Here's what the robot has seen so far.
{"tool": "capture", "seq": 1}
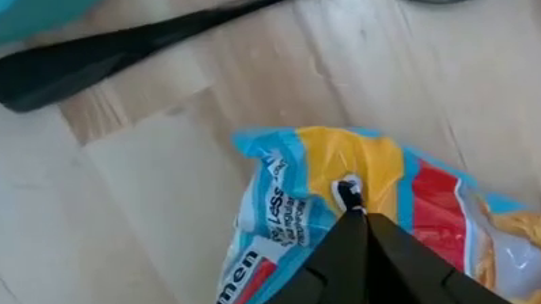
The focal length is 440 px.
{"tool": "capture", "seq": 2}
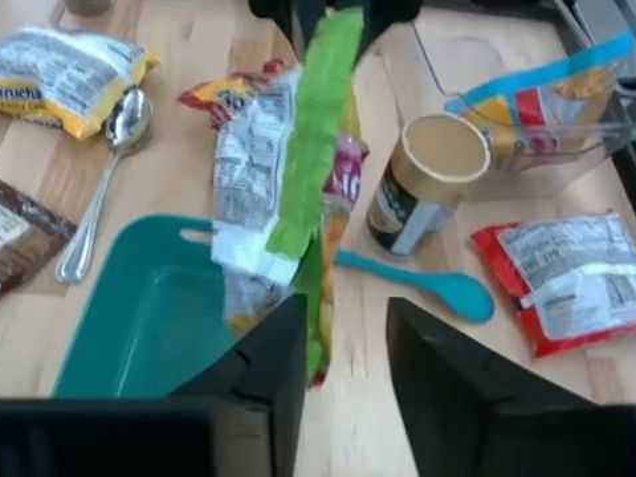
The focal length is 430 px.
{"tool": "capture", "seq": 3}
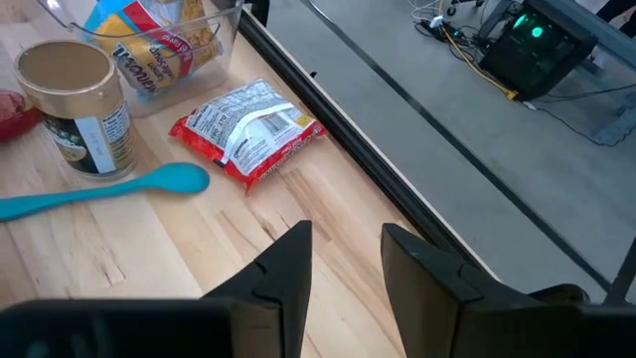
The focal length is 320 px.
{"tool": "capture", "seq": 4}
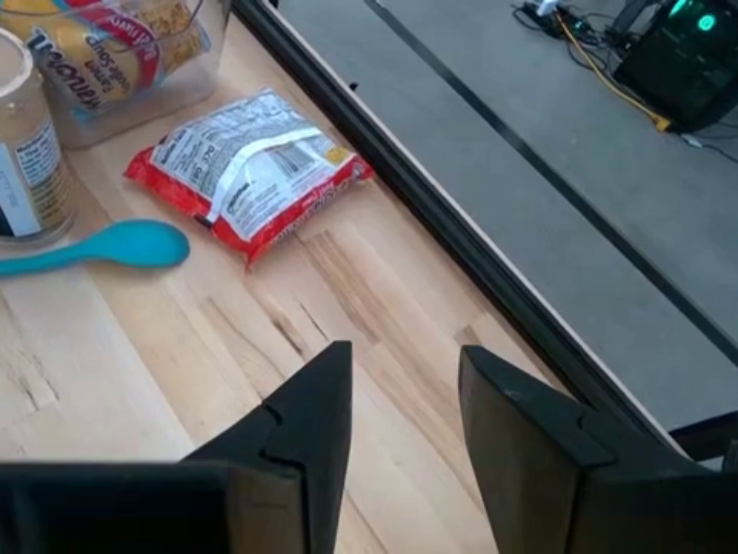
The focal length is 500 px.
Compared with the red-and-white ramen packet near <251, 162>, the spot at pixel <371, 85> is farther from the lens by 1628 millimeters.
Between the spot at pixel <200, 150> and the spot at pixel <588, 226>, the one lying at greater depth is the spot at pixel <588, 226>.
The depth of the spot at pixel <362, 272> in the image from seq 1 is 71 millimeters.
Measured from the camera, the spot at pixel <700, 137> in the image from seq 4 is 2495 millimeters away.
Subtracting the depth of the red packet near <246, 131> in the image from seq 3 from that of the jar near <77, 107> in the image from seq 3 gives -100 millimeters.
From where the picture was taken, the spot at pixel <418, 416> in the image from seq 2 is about 80 millimeters away.
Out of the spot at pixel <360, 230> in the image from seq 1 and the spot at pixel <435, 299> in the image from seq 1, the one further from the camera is the spot at pixel <360, 230> in the image from seq 1.
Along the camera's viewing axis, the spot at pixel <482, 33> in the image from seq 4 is 2424 millimeters out.
